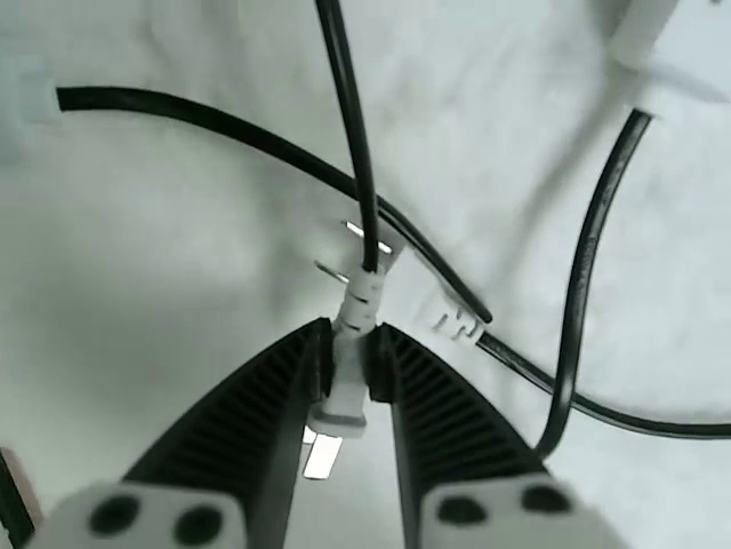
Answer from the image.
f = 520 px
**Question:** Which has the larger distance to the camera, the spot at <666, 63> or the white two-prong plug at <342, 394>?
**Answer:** The white two-prong plug at <342, 394>.

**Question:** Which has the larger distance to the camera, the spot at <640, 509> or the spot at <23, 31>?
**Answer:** The spot at <640, 509>.

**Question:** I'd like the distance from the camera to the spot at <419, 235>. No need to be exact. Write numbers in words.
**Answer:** Fourteen centimetres.

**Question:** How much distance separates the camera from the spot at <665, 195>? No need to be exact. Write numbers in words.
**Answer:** Fourteen centimetres.

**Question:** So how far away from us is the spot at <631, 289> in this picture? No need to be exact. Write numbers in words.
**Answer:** Fifteen centimetres.

